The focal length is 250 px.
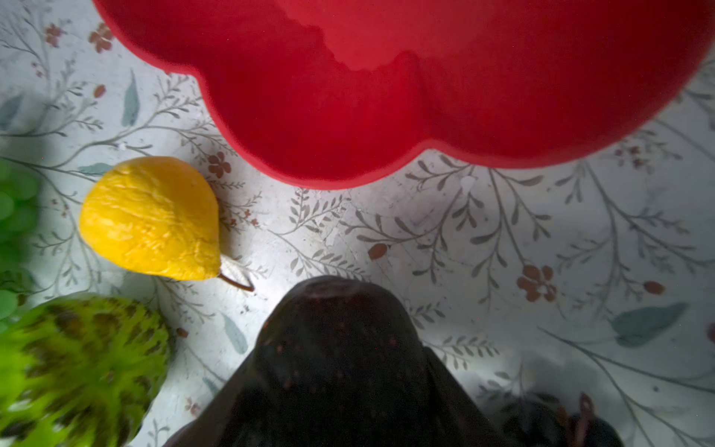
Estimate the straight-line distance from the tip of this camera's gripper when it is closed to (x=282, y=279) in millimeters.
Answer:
64

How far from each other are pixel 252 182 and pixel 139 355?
0.10 metres

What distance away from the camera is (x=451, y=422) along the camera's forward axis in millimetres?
63

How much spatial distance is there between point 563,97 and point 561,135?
1.6 cm

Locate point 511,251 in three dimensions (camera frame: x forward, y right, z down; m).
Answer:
(0.125, 0.083, 0.016)

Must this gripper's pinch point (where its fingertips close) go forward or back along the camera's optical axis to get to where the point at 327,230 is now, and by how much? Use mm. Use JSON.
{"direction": "forward", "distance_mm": 44}

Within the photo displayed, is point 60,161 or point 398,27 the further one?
point 60,161

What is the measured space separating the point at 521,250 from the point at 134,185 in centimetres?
17.7

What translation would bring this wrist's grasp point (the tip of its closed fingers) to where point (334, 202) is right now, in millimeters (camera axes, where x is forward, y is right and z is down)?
(43, -5, -59)

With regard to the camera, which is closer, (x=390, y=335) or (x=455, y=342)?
(x=390, y=335)

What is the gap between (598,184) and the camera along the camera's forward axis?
4.63 inches

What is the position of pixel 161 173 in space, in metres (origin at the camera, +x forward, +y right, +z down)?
(0.112, -0.082, -0.019)

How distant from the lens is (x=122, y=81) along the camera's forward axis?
0.499ft

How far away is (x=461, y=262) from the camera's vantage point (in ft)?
0.42

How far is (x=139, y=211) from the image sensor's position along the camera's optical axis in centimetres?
10.2

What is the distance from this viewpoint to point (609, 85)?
0.07 m

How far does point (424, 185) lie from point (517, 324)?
0.08m

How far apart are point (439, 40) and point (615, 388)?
7.07 inches

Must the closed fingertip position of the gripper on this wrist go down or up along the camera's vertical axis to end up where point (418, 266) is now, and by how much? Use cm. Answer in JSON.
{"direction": "up", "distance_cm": 2.6}

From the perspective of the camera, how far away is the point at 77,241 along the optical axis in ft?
0.54

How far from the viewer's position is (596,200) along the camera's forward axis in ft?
0.39

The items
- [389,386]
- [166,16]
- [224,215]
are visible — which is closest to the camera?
[389,386]

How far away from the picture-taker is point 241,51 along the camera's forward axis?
0.11m

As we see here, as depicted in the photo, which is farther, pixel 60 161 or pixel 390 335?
pixel 60 161

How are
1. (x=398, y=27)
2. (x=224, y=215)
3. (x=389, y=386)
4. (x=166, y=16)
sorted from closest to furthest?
(x=389, y=386)
(x=166, y=16)
(x=398, y=27)
(x=224, y=215)

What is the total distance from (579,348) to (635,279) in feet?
0.13

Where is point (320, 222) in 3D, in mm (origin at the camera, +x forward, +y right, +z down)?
(139, -14, 2)
